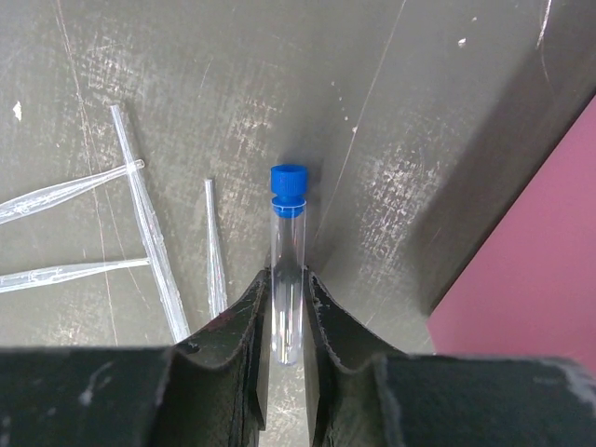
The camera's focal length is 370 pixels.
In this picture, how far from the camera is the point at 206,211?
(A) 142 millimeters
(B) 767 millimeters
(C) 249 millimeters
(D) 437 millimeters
(A) 142 millimeters
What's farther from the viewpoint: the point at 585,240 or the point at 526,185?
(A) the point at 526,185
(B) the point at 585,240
(A) the point at 526,185
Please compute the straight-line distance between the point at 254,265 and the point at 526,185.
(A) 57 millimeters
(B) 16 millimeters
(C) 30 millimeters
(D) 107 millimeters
(D) 107 millimeters
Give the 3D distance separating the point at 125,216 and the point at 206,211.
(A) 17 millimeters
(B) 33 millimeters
(B) 33 millimeters
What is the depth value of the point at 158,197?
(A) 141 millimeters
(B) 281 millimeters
(A) 141 millimeters
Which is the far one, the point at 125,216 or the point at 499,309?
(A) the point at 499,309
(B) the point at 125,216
(B) the point at 125,216
